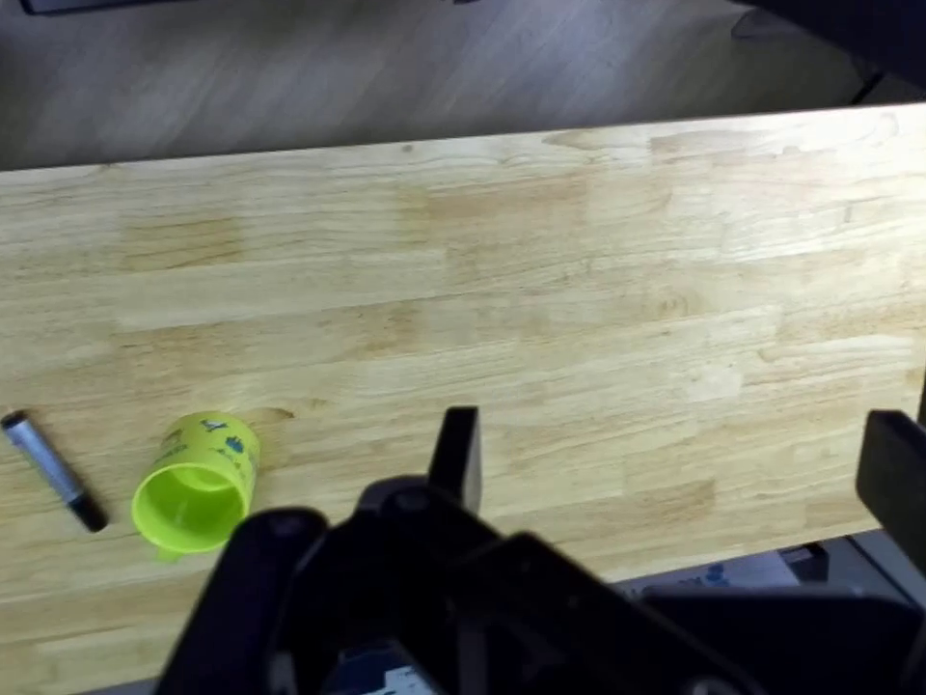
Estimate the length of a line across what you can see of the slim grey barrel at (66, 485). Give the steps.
Actual span ≈ 13.0 cm
Edge pixels: (8, 415), (102, 529)
Apparent span = √((102 − 8)² + (529 − 415)²) = 148 px
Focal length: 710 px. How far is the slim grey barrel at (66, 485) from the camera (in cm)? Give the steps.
Distance from the camera = focal length × actual span ÷ apparent span = 710 × 13.0 ÷ 148 = 62.4 cm
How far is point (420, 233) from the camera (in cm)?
62.8
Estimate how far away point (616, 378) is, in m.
0.732
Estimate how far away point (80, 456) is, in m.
0.630
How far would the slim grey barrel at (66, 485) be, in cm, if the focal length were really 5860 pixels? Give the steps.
Distance from the camera = focal length × actual span ÷ apparent span = 5860 × 13.0 ÷ 148 = 514.7 cm
